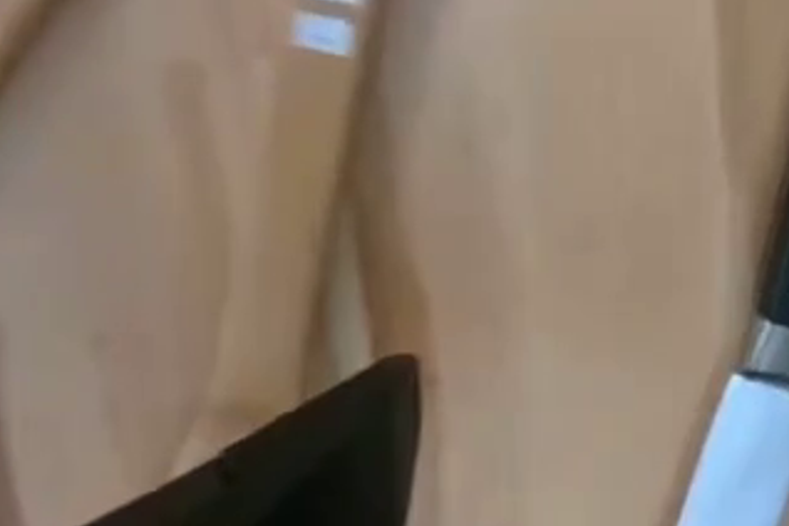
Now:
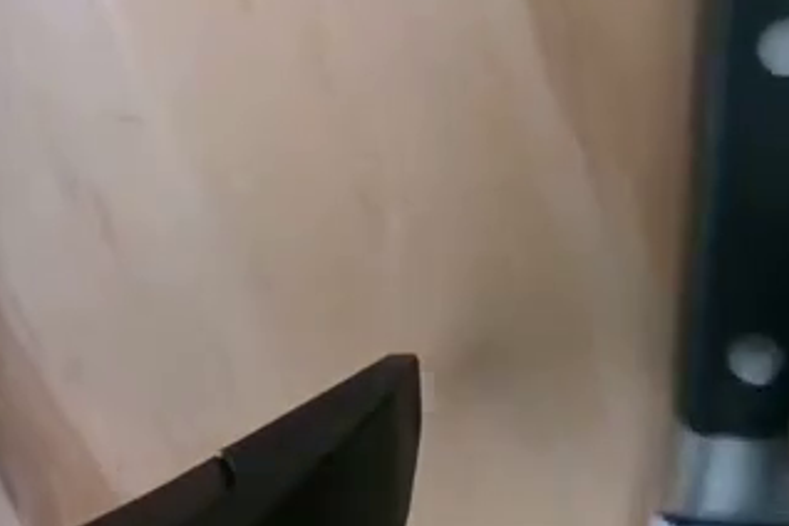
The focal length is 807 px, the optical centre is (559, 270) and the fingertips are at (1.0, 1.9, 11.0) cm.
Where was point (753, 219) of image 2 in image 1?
out of view
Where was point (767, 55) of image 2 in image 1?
out of view
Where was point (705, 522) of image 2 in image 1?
[760, 374]
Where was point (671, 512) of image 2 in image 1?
[742, 368]
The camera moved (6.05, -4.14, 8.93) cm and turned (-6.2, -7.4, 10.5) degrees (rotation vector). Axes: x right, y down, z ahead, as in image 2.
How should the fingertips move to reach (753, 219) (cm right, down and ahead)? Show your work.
Match in image 1: out of view, so can't triangulate
Depth by eye ≈ 9.6 cm
Right of the camera = (x − centre x) × depth / focal length = (753 − 559) × 9.6 / 807 = 2.3 cm
Down from the camera = (y − centre y) × depth / focal length = (219 − 270) × 9.6 / 807 = -0.6 cm
From the fingertips = (right, down, depth) − fingertips = (2.3, -0.6, 9.6) − (1.0, 1.9, 11.0) = (1.3, -2.5, -1.4) cm
Between the fingers? no
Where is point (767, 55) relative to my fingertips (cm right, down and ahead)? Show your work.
Match in image 1: out of view, so can't triangulate
Depth by eye ≈ 9.2 cm
Right of the camera = (x − centre x) × depth / focal length = (767 − 559) × 9.2 / 807 = 2.4 cm
Down from the camera = (y − centre y) × depth / focal length = (55 − 270) × 9.2 / 807 = -2.5 cm
From the fingertips = (right, down, depth) − fingertips = (2.4, -2.5, 9.2) − (1.0, 1.9, 11.0) = (1.4, -4.4, -1.8) cm
Between the fingers? no
